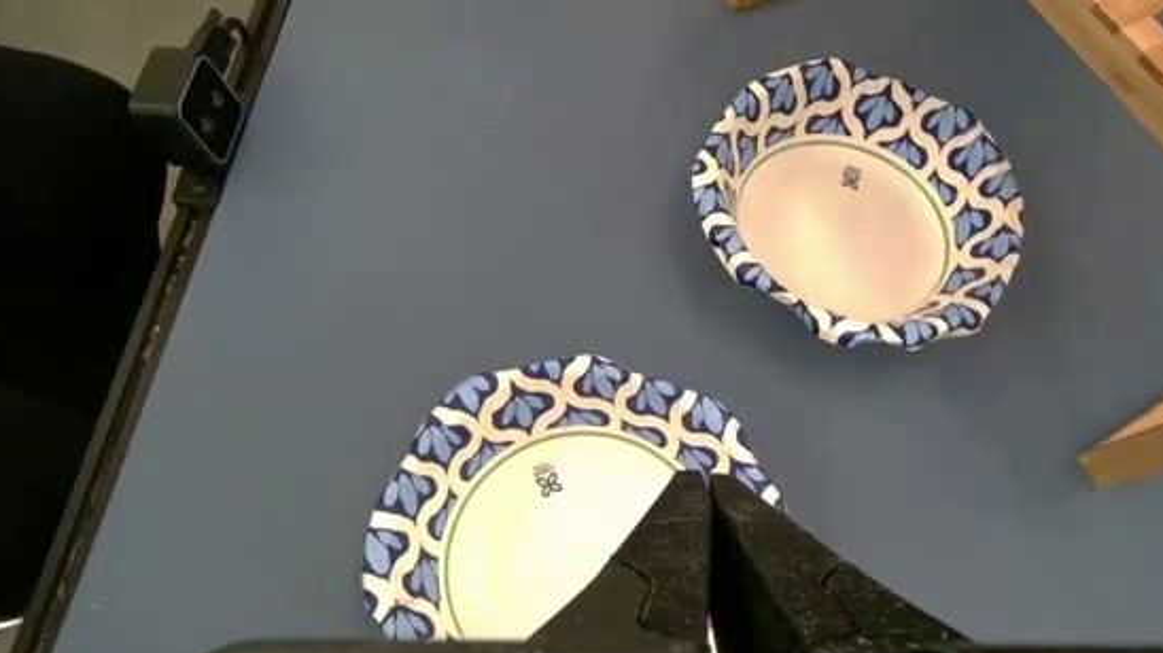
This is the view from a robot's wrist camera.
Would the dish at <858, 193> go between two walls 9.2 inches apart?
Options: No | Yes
Yes
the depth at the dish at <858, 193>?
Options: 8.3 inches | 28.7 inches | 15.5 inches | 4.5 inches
15.5 inches
